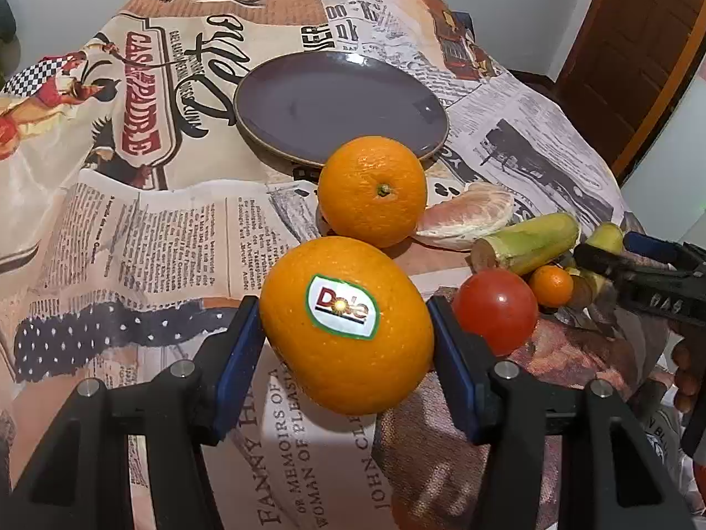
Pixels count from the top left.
The sticker has a width of 0.8 inches.
In terms of distance to the camera, between the newspaper-print cloth and the red tomato near <494, 304> the larger belongs to the newspaper-print cloth.
Comparing the sticker and the small orange near <371, 184>, the more distant object is the small orange.
From the viewpoint of this photo, the dark plate is 11.9 inches away.
